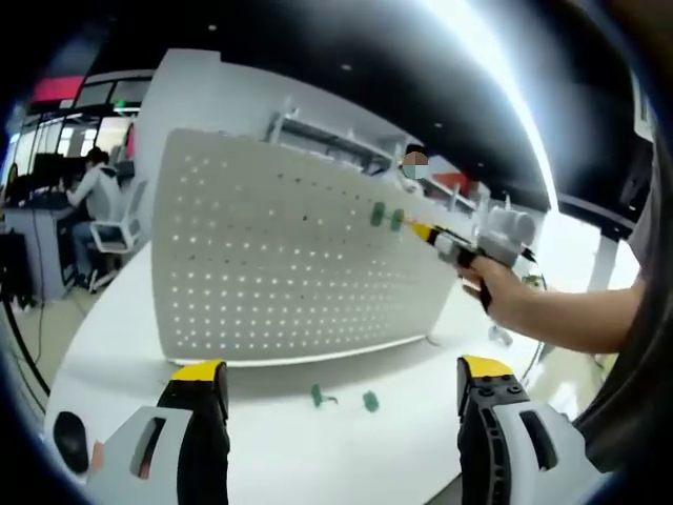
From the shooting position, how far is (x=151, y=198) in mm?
1718

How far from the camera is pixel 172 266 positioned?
0.805 feet

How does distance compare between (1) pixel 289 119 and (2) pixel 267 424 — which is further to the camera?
(1) pixel 289 119

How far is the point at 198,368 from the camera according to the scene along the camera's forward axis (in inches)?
3.23

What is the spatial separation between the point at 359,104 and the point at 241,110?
164.9cm

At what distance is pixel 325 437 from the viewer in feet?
0.838

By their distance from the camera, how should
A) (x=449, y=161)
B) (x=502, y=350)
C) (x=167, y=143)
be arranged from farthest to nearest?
1. (x=449, y=161)
2. (x=502, y=350)
3. (x=167, y=143)

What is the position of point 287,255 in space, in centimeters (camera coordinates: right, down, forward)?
(-7.8, -0.3, 32.9)

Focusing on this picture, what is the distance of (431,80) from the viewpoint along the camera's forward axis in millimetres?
1769

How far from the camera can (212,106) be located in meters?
1.867

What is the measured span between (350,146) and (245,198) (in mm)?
2683

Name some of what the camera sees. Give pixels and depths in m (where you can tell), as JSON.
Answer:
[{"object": "white bench", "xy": [263, 442], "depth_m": 0.217}, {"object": "upright white pegboard", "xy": [273, 263], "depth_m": 0.322}, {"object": "seated person", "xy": [95, 195]}, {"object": "small green hook", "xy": [320, 397], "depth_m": 0.325}]

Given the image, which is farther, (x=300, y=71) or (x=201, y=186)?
(x=300, y=71)

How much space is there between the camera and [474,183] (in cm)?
414.6

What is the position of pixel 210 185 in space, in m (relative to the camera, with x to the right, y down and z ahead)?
(-0.165, -0.091, 0.240)

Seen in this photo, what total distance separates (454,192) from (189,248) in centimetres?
390.4

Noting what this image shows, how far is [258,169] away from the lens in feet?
0.867

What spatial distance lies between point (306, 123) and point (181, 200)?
7.257ft
